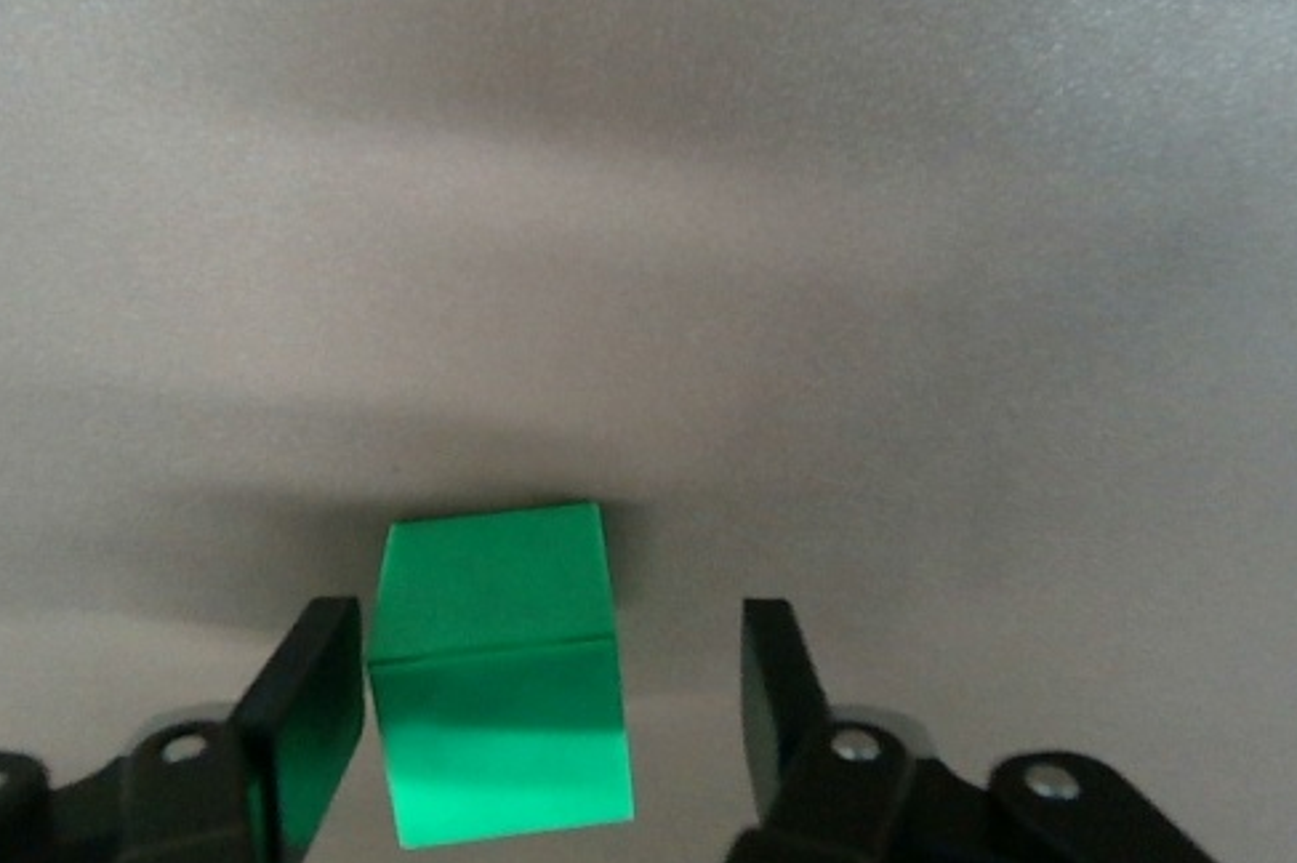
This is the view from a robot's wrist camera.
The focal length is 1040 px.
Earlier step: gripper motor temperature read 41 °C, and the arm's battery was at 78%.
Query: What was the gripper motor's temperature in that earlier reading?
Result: The gripper motor's temperature was 41 °C.
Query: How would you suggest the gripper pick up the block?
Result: Center it, then close gently on its sides.
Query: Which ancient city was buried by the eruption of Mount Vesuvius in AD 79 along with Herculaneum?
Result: Pompeii
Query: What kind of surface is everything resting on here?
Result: It's a plain, smooth greyish surface with soft shadows across it.
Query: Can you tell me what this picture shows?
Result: A green block sits on a plain grey surface between the two open black fingers of a gripper.
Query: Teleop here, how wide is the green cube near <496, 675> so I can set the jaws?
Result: 0.032 metres
